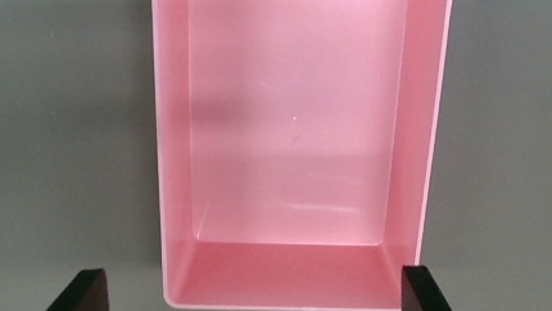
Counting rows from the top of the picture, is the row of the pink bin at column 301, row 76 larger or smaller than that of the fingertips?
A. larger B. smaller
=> B
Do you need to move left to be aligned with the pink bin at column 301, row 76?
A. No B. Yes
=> A
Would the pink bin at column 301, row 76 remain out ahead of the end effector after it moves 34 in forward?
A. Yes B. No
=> B
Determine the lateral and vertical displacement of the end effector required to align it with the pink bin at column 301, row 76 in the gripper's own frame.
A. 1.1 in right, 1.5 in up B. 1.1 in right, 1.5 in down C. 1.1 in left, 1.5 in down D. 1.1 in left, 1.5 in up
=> A
